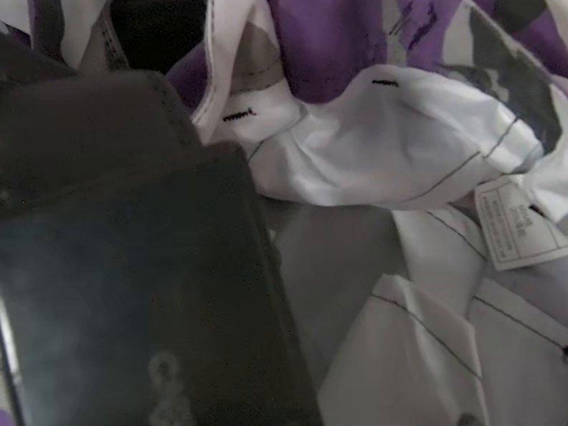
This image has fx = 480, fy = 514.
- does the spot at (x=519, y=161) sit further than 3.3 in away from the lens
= Yep
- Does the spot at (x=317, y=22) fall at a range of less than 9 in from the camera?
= Yep
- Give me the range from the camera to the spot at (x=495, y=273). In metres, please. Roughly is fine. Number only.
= 0.19
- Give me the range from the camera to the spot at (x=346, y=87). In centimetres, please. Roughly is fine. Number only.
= 17
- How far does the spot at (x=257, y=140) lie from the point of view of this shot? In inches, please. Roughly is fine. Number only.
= 7
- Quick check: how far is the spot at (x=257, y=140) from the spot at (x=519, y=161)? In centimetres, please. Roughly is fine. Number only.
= 9
